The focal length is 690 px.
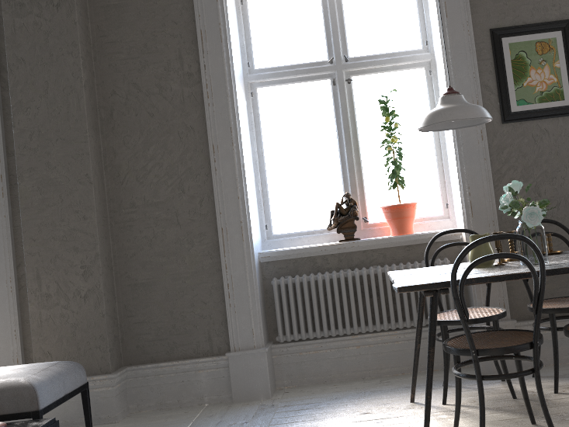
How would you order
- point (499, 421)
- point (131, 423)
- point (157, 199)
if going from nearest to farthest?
point (499, 421) → point (131, 423) → point (157, 199)

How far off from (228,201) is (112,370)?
4.08 feet

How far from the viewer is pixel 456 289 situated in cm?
279

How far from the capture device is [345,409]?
3870 mm

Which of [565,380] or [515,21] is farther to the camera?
[515,21]

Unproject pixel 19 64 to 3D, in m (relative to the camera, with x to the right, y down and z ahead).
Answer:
(-1.65, -0.93, 4.41)

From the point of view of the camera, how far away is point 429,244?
4.12 m

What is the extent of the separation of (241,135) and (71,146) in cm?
104

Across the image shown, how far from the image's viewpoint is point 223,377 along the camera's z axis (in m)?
4.43

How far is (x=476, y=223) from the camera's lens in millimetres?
4246

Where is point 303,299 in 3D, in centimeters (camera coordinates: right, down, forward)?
(13, 57, 461)

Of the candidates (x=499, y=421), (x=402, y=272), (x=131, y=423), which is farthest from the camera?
(x=131, y=423)

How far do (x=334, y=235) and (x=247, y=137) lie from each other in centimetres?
90

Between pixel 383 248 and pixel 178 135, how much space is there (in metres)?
1.53

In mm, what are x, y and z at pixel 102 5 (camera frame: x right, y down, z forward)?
(-1190, -1366, 4564)

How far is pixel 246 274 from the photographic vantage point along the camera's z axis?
4403mm

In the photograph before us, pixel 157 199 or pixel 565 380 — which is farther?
pixel 157 199

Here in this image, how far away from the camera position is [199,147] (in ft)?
14.7

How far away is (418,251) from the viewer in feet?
14.9

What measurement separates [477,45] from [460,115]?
51.2 inches

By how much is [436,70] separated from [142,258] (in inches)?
92.2

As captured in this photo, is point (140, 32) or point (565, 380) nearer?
point (565, 380)

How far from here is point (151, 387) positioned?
14.7 ft
